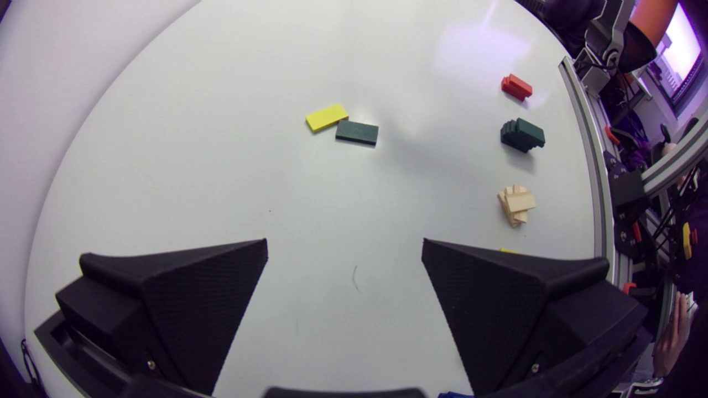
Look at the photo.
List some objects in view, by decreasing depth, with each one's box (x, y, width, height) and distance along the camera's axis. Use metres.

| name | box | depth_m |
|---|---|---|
| yellow domino block | [306, 103, 42, 29] | 0.257 |
| dark green domino block | [336, 120, 42, 26] | 0.254 |
| dark green domino block | [512, 124, 33, 23] | 0.235 |
| dark green domino block | [517, 118, 28, 28] | 0.231 |
| light wooden block | [506, 191, 29, 22] | 0.210 |

